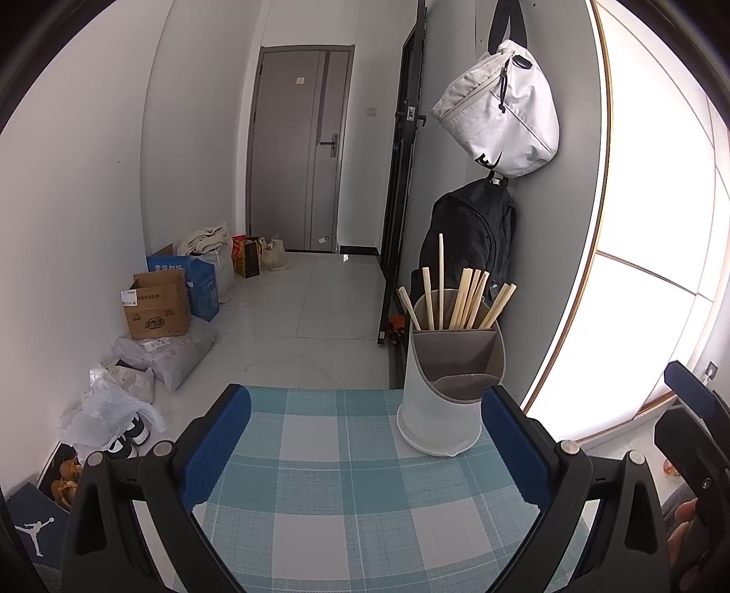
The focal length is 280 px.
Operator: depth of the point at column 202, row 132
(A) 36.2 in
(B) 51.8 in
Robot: (B) 51.8 in
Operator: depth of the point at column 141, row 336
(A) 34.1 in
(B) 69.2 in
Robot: (A) 34.1 in
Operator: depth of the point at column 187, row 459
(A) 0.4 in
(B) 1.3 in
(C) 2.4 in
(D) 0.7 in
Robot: (C) 2.4 in
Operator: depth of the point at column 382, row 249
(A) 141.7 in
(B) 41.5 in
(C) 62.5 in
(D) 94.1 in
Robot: (D) 94.1 in
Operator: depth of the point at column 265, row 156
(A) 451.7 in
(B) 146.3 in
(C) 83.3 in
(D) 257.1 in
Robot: (C) 83.3 in
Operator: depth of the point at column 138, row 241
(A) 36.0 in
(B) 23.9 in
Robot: (A) 36.0 in
